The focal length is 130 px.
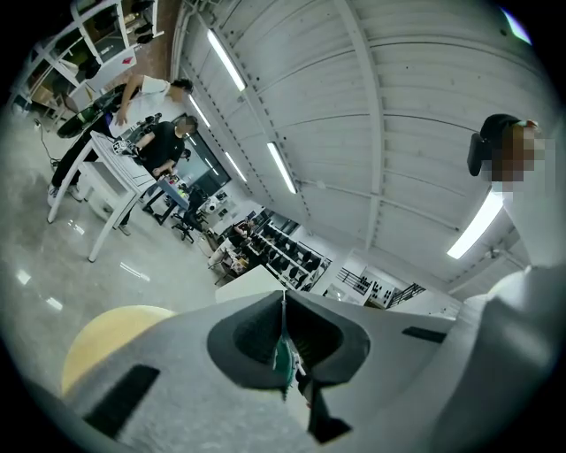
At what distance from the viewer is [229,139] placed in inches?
142.00

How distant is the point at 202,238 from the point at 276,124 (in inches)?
160.54

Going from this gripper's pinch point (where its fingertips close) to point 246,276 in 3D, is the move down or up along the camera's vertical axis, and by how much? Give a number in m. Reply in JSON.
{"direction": "down", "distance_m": 0.107}

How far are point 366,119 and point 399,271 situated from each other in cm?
288.8

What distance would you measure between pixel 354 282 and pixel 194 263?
894.7 centimetres

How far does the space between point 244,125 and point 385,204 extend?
357.8 centimetres

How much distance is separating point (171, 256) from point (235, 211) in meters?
3.431

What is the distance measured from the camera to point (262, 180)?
4632mm

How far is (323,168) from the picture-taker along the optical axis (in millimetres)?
2335

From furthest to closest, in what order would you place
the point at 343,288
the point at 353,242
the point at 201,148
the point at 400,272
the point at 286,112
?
1. the point at 343,288
2. the point at 201,148
3. the point at 353,242
4. the point at 400,272
5. the point at 286,112

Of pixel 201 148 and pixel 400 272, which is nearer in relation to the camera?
pixel 400 272

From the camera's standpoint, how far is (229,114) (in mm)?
2808

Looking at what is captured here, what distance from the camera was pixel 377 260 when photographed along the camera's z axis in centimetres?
262.8

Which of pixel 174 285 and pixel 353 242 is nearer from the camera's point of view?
pixel 174 285

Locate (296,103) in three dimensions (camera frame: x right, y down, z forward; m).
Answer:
(0.211, -1.852, 1.609)

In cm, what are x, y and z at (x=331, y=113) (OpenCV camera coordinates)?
(64.9, -150.2, 142.2)

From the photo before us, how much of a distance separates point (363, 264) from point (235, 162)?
9.609 meters

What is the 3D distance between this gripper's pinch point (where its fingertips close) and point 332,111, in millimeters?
2118

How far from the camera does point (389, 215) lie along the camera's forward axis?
1.930 meters

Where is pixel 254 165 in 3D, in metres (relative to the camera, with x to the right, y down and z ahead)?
(-0.966, -2.016, 4.238)

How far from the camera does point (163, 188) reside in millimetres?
1944

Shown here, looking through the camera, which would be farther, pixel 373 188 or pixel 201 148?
pixel 201 148

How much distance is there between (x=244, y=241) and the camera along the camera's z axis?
3.401 metres

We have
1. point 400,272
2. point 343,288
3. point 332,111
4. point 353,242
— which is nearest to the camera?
point 332,111

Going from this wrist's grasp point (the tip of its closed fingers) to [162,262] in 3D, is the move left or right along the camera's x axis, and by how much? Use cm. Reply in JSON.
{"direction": "left", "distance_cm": 174.7}

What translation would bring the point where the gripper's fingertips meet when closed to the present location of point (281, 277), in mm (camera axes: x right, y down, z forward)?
(-33, 1068, 2644)

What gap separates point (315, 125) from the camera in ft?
5.677
